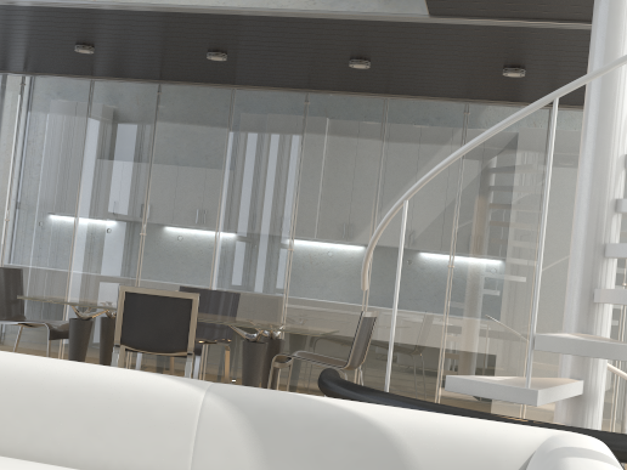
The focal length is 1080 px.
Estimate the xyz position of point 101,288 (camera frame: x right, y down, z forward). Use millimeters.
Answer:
(-1889, 479, 9482)

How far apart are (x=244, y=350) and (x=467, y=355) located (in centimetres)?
224

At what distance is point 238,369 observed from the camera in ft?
30.3

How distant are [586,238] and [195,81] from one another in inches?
204

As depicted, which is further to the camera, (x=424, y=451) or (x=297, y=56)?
(x=297, y=56)

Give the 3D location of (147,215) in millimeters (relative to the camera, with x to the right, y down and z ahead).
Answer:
(-1462, -171, 9417)

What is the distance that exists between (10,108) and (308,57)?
131 inches

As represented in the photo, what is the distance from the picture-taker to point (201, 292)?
8752 mm

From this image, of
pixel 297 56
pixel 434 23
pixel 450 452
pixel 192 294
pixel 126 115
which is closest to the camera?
pixel 450 452

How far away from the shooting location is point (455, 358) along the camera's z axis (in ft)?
29.3

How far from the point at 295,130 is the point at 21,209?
2628 mm

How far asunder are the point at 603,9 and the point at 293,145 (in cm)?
456

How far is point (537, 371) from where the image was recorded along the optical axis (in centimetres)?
885

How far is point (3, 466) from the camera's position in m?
3.43

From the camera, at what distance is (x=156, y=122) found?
945 cm

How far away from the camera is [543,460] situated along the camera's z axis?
318 centimetres

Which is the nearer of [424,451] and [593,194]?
[424,451]

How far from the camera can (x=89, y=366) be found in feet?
12.4

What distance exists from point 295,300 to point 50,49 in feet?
9.56

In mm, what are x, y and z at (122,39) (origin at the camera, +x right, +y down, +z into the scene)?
(-1401, -1436, 7793)

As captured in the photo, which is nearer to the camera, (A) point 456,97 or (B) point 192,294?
(B) point 192,294

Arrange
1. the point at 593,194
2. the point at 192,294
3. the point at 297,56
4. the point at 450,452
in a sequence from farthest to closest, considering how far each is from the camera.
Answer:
the point at 297,56
the point at 192,294
the point at 593,194
the point at 450,452

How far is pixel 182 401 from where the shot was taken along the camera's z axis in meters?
3.61
